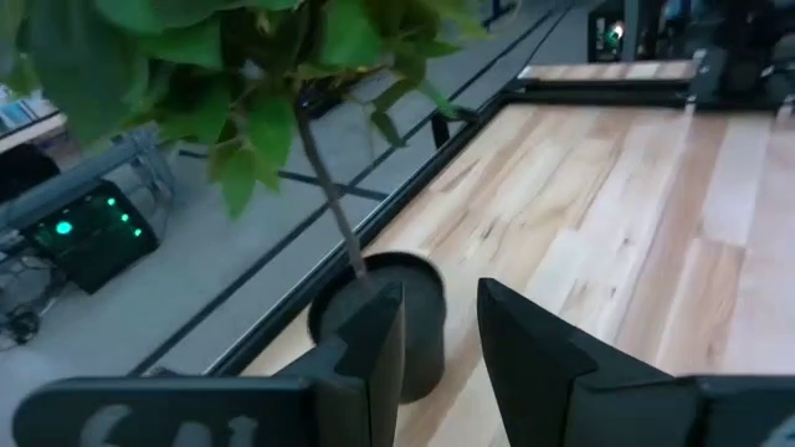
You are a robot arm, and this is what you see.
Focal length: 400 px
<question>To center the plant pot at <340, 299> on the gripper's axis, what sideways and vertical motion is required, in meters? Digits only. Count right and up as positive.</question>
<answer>(-0.067, -0.137)</answer>
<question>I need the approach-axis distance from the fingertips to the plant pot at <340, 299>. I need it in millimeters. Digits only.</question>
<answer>233</answer>
